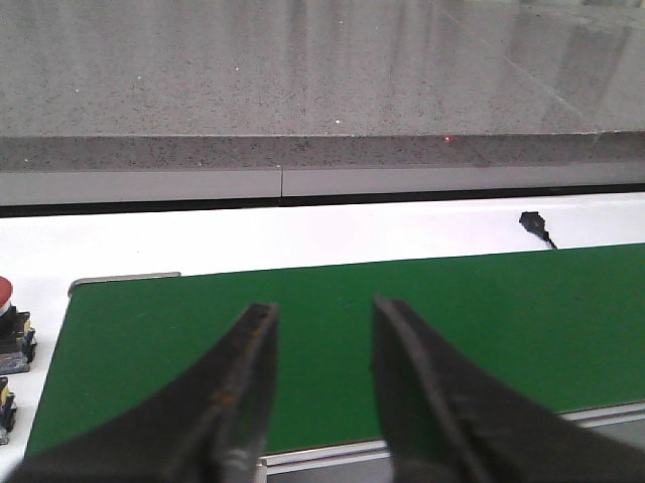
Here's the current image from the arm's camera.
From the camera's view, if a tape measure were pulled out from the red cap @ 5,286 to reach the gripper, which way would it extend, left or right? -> right
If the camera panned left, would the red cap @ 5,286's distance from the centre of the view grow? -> no
